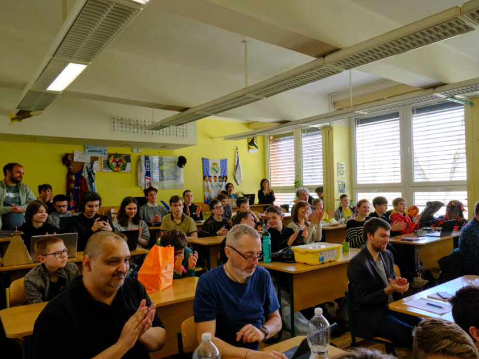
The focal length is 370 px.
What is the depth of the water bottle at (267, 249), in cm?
353.8
